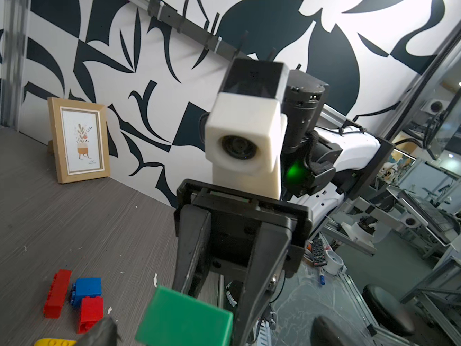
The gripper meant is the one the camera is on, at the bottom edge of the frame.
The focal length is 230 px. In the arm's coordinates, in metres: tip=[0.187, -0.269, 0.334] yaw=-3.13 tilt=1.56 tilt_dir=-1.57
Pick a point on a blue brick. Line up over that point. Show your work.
Blue brick: pixel (87, 287)
Where the gripper would land: (210, 331)
Gap right in the image: about -0.096 m
Gap up in the image: about 0.222 m
Image right, in the arm's axes = (cos(yaw), sin(yaw)) = (cos(-3.13), sin(-3.13)) = (-1.000, -0.012)
Image up, in the arm's axes = (-sin(yaw), cos(yaw)) = (0.012, -1.000)
Move = gap right * image right + gap up * image up = -0.096 * (-1.000, -0.012) + 0.222 * (0.012, -1.000) = (0.099, -0.221) m
Goal = tip + move = (0.187, -0.269) + (0.099, -0.221) = (0.286, -0.490) m
Length of the move = sqrt(0.099^2 + (-0.221)^2) = 0.242 m
Lined up already (within 0.02 m)? 0.242 >= 0.02, so no
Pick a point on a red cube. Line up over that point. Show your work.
Red cube: pixel (91, 312)
Where the gripper would land: (210, 331)
Gap right in the image: about -0.073 m
Gap up in the image: about 0.187 m
Image right, in the arm's axes = (cos(yaw), sin(yaw)) = (cos(-3.13), sin(-3.13)) = (-1.000, -0.012)
Image up, in the arm's axes = (-sin(yaw), cos(yaw)) = (0.012, -1.000)
Move = gap right * image right + gap up * image up = -0.073 * (-1.000, -0.012) + 0.187 * (0.012, -1.000) = (0.075, -0.186) m
Goal = tip + move = (0.187, -0.269) + (0.075, -0.186) = (0.262, -0.455) m
Length of the move = sqrt(0.075^2 + (-0.186)^2) = 0.201 m
Lined up already (within 0.02 m)? 0.201 >= 0.02, so no
